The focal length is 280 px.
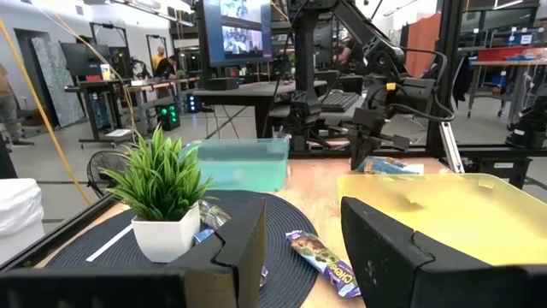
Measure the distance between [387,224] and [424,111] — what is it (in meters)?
0.563

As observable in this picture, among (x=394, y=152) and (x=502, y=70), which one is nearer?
(x=394, y=152)

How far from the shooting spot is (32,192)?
129.9 cm

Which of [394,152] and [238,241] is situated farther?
[394,152]

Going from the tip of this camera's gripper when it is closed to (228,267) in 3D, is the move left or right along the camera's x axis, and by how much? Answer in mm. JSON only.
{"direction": "left", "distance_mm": 20}

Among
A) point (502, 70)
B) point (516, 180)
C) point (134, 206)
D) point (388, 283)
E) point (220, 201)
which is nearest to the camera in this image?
point (388, 283)

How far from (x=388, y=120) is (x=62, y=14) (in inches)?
216.42

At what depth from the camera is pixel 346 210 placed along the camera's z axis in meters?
0.097

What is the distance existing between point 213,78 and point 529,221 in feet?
3.938

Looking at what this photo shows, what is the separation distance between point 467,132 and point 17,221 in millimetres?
3998

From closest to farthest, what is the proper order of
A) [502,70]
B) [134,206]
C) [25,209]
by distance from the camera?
[134,206] → [25,209] → [502,70]

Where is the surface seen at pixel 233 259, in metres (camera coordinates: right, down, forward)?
(-0.010, 0.023, 0.062)

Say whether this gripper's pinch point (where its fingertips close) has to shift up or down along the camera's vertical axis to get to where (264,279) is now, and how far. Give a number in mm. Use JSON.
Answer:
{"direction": "down", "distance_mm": 132}

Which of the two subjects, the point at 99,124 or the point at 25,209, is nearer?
the point at 25,209

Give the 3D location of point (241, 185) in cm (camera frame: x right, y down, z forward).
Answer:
(-7.3, 6.0, 59.2)

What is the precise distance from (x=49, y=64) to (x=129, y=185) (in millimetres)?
5227

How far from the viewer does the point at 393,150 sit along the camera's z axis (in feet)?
2.541

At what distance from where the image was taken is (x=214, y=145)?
76.4cm

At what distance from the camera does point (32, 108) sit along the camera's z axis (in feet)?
13.999

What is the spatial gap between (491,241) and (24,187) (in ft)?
5.693

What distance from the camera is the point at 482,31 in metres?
4.064

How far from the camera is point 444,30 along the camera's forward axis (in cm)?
65.0

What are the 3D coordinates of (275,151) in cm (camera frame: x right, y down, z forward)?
(-0.1, -1.6, 74.2)

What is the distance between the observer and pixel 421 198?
479mm

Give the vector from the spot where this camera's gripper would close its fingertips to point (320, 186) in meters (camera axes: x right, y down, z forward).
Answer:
(0.086, 0.046, 0.492)

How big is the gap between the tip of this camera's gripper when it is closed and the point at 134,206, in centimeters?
30.7

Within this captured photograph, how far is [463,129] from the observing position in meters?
3.308
